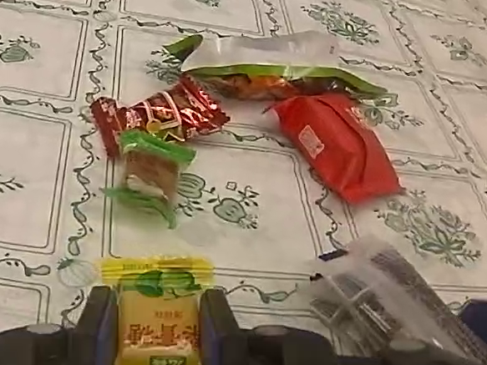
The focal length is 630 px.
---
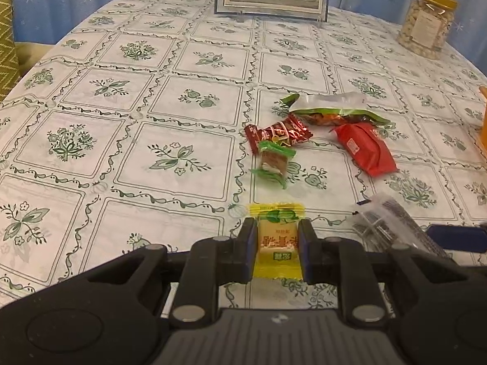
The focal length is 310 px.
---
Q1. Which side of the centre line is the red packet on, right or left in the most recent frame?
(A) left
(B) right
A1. B

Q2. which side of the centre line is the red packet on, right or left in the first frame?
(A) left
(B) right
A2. B

